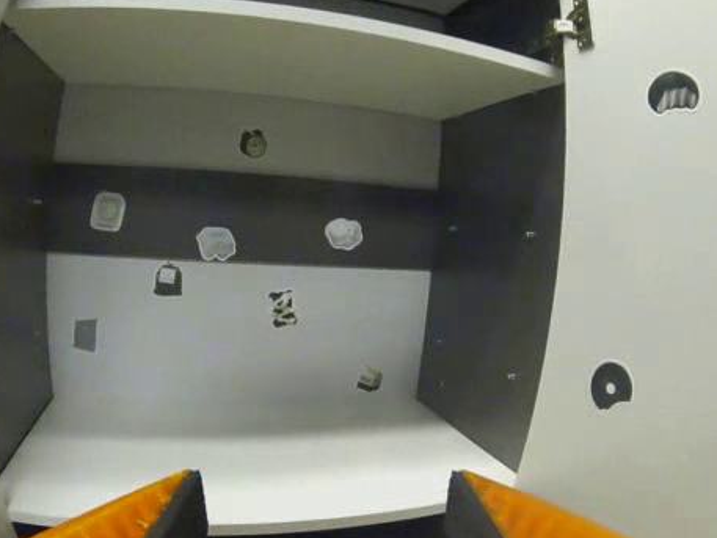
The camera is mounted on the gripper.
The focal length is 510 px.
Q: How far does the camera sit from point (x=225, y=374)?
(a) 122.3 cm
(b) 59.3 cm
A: b
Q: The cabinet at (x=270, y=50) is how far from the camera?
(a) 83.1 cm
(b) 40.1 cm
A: b
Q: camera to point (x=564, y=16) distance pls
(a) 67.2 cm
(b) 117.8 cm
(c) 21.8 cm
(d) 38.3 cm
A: d
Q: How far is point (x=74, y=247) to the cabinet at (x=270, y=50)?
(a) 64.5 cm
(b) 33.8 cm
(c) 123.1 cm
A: b
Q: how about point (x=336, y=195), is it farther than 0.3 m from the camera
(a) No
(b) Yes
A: b
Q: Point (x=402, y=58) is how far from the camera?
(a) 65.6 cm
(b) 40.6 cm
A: b
